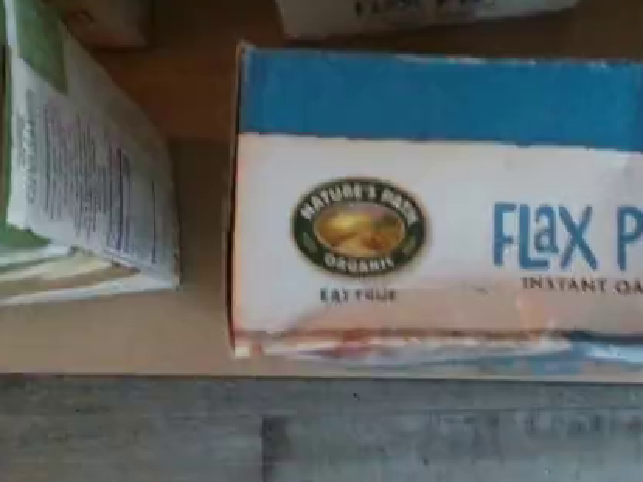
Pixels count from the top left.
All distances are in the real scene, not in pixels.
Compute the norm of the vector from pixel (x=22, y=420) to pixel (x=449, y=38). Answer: 28.2 cm.
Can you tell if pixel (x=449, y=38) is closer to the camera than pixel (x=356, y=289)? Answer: No.
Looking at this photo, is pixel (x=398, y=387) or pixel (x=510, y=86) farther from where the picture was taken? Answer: Pixel (x=398, y=387).
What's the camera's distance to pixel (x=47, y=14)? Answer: 24.4 cm.
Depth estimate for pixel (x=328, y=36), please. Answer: 40.0 cm.
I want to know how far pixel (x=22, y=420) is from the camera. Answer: 48.0 cm.
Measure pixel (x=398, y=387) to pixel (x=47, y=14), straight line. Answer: 28.6 cm.
